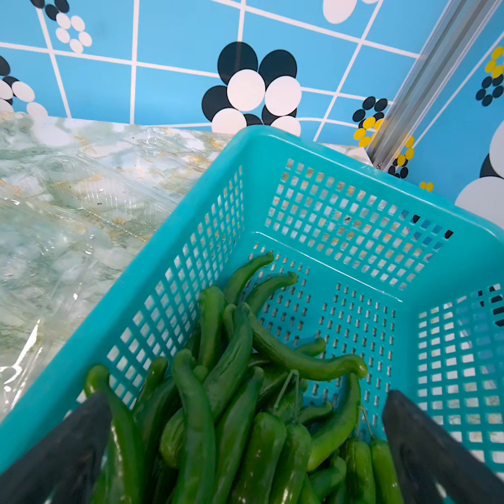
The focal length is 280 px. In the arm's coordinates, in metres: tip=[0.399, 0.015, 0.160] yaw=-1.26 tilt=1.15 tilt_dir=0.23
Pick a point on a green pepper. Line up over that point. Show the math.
Green pepper: at (127, 455)
Where the gripper would land: (216, 433)
Error right in the image ≈ -0.040 m
Error up in the image ≈ -0.009 m
Image right, in the arm's axes = (cos(yaw), sin(yaw)) = (cos(-1.26), sin(-1.26)) = (0.306, -0.952)
Image up, in the arm's axes = (-sin(yaw), cos(yaw)) = (0.952, 0.306)
Move = error right × image right + error up × image up = -0.040 × (0.306, -0.952) + (-0.009) × (0.952, 0.306) = (-0.021, 0.035) m
New position = tip + move = (0.399, 0.015) + (-0.021, 0.035) = (0.378, 0.050) m
Distance to move = √((-0.021)² + 0.035²) = 0.041 m
Lined up before the move (within 0.02 m)? 0.041 ≥ 0.02, so no
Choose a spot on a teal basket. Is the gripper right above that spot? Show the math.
Teal basket: at (415, 291)
Where the gripper would land: (216, 433)
Error right in the image ≈ 0.214 m
Error up in the image ≈ 0.138 m
Image right, in the arm's axes = (cos(yaw), sin(yaw)) = (cos(-1.26), sin(-1.26)) = (0.306, -0.952)
Image up, in the arm's axes = (-sin(yaw), cos(yaw)) = (0.952, 0.306)
Move = error right × image right + error up × image up = 0.214 × (0.306, -0.952) + 0.138 × (0.952, 0.306) = (0.197, -0.161) m
New position = tip + move = (0.399, 0.015) + (0.197, -0.161) = (0.596, -0.146) m
Distance to move = √(0.197² + (-0.161)²) = 0.254 m
Lined up (within 0.02 m)? 0.254 ≥ 0.02, so no
